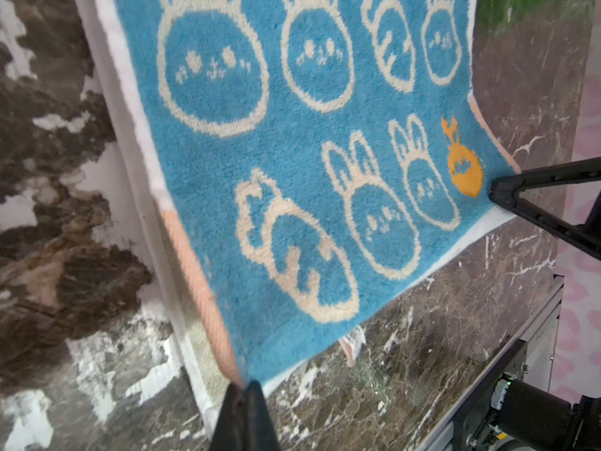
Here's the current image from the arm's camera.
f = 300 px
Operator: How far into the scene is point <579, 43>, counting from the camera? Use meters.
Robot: Depth: 0.470 meters.
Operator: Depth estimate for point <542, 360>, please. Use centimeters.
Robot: 61.5 centimeters.
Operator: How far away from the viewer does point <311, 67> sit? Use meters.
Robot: Maybe 0.141 meters.
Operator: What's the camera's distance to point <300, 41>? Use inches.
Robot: Roughly 5.4 inches from the viewpoint.
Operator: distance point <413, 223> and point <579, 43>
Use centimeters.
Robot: They're about 45.5 centimeters apart.
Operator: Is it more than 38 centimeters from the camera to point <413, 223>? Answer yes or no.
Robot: no
